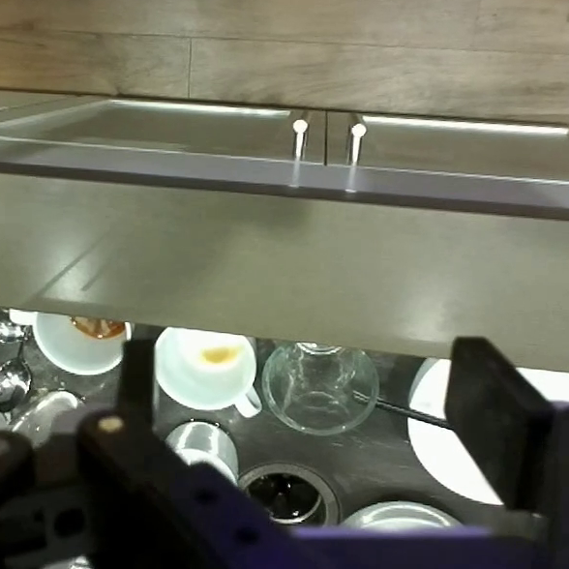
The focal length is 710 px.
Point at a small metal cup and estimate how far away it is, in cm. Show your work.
Position in the image: (198, 440)
Edges: (172, 431), (237, 459)
Size in the image = √((237 - 172)² + (459 - 431)²) = 71 px
Physical size ≈ 7.0 cm
Distance = focal length × physical size / size in the image = 710 × 7.0 / 71 = 70.0 cm
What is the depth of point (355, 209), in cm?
42.2
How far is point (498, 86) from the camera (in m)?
1.30
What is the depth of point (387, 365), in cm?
65.1
